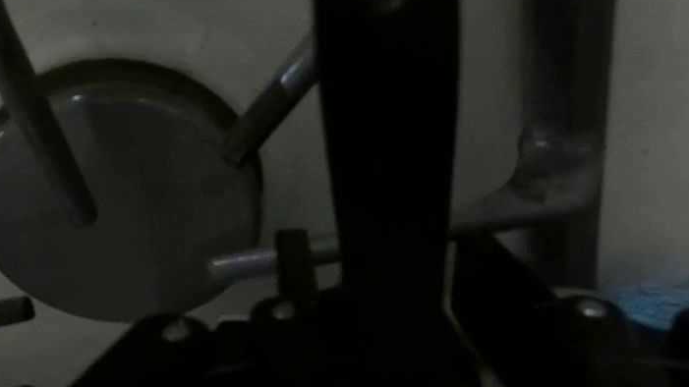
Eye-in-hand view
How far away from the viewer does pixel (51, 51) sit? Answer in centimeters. 18 cm
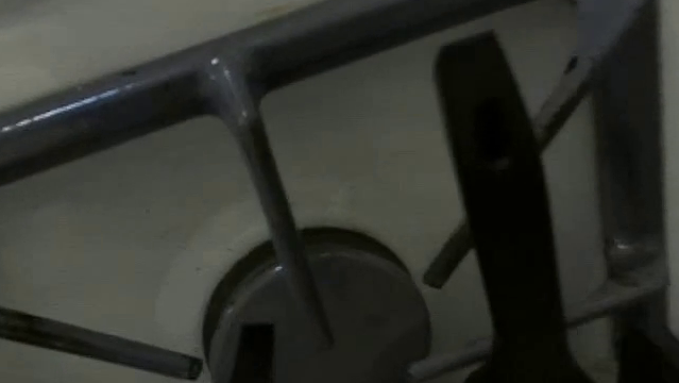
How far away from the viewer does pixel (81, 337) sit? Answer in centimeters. 22 cm
